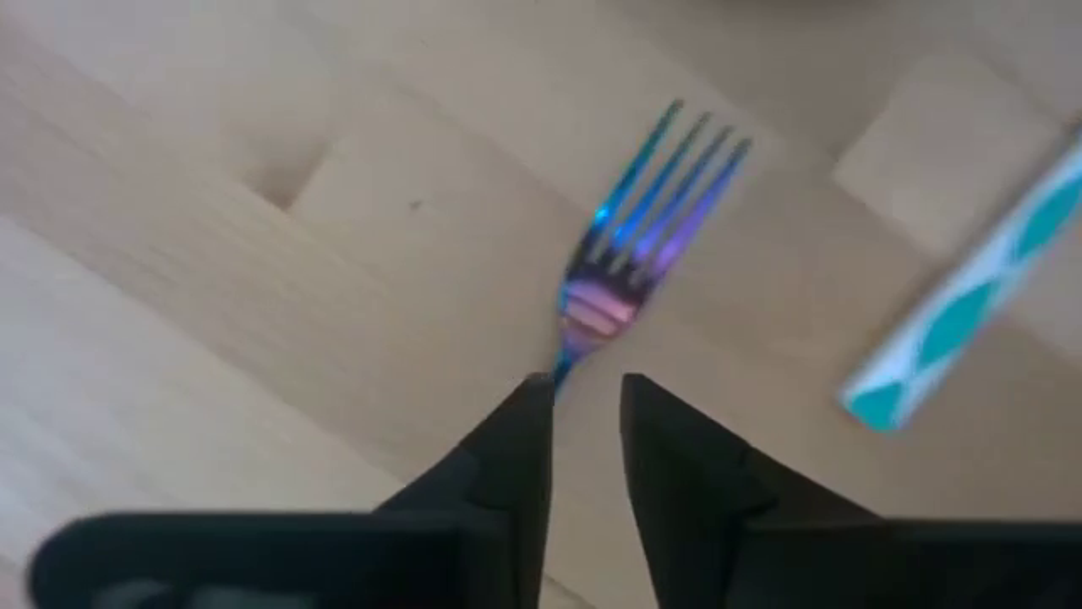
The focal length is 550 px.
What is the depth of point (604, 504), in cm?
15.0
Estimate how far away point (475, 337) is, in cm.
14.5
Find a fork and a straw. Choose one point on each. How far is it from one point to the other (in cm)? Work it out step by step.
Fork: at (636, 237), depth ≈ 13.9 cm
Straw: at (979, 278), depth ≈ 13.5 cm
Offset across the image ≈ 8.6 cm
Depth offset = 13.9 - 13.5 = 0.4 cm
Distance = √(offset across the image² + depth offset²) = √(8.6² + 0.4²) = 8.6 cm
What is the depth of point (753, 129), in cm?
13.3
